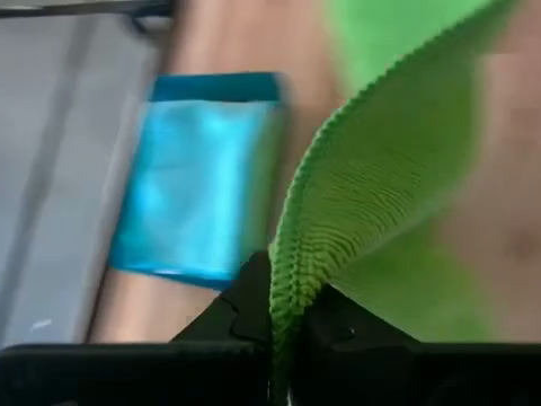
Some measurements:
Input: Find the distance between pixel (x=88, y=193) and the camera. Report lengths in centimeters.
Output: 168.2 cm
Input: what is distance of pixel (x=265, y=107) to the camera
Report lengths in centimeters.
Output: 39.4 cm
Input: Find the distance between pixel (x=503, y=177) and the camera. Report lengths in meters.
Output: 0.385 m
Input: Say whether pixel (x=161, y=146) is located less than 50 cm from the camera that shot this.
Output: Yes
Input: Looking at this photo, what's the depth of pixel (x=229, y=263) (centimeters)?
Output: 35.1 cm
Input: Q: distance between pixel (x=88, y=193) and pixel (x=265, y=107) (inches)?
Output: 61.2 in
